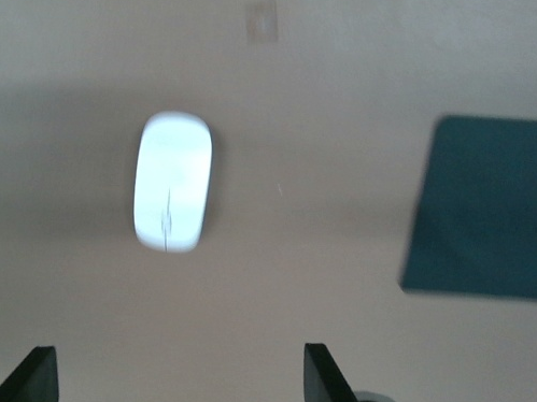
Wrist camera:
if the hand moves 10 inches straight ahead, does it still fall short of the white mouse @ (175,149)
No.
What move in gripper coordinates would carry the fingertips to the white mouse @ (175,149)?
1.7 centimetres left, 8.3 centimetres up and 18.1 centimetres forward.
